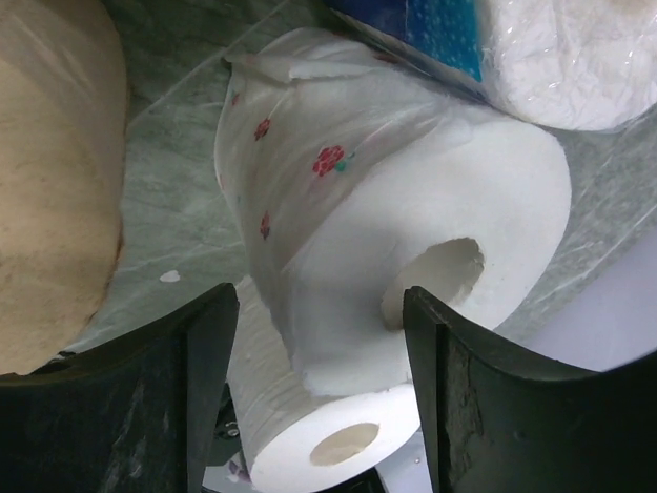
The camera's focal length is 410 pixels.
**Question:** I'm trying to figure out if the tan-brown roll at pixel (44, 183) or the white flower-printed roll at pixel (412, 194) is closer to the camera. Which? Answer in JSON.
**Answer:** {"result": "tan-brown roll"}

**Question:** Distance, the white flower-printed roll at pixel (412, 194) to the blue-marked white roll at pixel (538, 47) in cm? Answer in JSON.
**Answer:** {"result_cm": 4.4}

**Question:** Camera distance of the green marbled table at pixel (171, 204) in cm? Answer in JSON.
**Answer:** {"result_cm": 20.9}

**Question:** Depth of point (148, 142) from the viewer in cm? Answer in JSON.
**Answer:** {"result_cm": 18.6}

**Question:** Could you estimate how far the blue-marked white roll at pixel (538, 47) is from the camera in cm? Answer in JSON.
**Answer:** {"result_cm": 9.4}

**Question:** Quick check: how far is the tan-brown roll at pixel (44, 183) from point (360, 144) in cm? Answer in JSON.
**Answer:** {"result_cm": 6.9}

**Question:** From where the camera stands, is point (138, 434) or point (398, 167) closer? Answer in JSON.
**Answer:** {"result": "point (138, 434)"}

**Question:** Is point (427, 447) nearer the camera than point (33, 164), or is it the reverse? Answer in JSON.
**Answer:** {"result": "point (33, 164)"}

